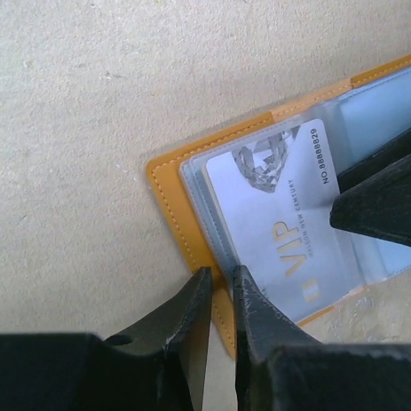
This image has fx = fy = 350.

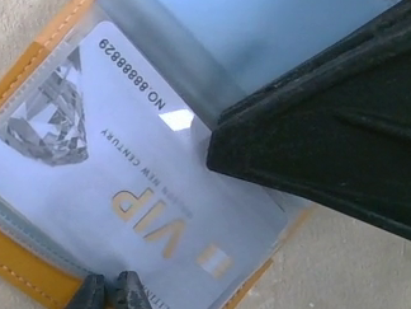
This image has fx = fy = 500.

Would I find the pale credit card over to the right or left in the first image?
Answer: right
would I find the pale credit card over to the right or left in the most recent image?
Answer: left
